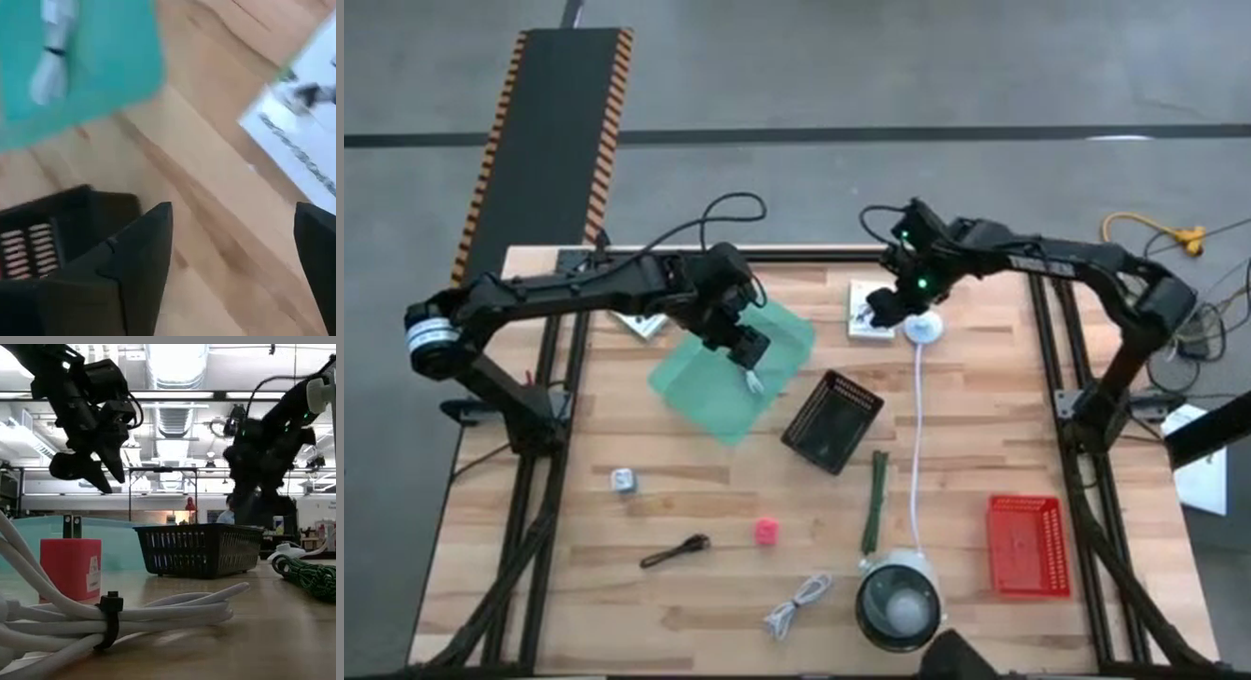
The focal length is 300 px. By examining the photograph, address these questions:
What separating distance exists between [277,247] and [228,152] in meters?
0.067

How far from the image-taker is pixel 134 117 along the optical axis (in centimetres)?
24.6

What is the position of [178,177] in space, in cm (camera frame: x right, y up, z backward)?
(0.9, -0.6, -22.3)

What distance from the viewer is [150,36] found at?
22.9cm

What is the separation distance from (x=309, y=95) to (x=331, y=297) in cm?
10.4

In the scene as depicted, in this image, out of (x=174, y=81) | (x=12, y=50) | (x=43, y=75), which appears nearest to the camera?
(x=174, y=81)

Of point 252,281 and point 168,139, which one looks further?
point 168,139

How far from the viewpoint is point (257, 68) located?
0.178 metres

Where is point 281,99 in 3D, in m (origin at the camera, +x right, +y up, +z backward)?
(0.061, 0.037, -0.155)

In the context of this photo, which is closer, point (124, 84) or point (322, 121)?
point (322, 121)

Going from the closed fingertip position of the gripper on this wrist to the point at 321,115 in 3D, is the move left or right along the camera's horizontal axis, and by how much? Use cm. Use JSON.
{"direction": "right", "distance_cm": 5.1}

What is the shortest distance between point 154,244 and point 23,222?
25.8 cm

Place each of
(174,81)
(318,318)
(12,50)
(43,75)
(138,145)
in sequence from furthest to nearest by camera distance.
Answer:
(12,50) > (43,75) > (138,145) > (174,81) > (318,318)

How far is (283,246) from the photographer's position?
17.6cm

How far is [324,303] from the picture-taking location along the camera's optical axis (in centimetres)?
8.1

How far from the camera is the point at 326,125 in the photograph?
14.1cm

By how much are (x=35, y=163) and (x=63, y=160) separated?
0.164 feet

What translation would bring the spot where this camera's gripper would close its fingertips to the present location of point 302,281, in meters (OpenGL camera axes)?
(0.054, -0.049, -0.063)

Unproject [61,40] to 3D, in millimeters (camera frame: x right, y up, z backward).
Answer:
(-92, 111, -278)

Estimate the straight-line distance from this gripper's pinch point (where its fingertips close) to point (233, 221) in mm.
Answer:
93

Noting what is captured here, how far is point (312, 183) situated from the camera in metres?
0.148

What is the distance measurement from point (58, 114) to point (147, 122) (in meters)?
0.116

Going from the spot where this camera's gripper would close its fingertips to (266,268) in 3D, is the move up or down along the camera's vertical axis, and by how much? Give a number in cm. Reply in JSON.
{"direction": "down", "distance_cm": 4.5}

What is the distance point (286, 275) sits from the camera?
0.578 feet

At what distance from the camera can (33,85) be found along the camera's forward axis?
28.9cm

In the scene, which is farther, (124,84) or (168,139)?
(124,84)

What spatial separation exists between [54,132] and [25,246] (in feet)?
0.366
